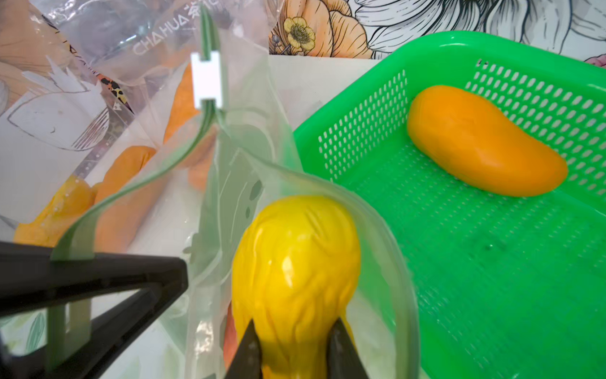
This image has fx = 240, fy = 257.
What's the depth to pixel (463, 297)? That's 23.0 cm.
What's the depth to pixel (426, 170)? That's 29.3 cm.
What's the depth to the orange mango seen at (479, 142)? That's 23.5 cm.
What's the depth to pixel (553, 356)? That's 20.1 cm.
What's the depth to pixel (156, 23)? That's 19.6 cm.
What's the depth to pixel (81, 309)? That's 8.8 cm.
